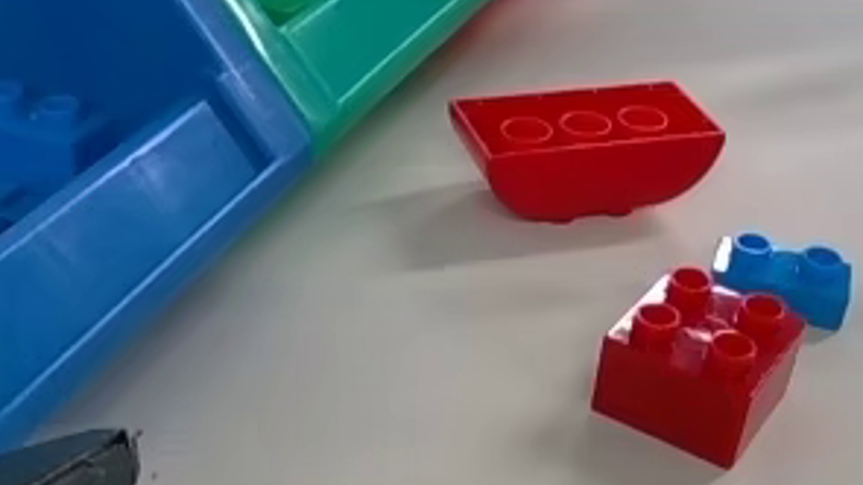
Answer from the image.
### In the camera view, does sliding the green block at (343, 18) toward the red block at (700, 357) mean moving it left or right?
right

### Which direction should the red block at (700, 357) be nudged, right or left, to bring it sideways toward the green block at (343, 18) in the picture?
left

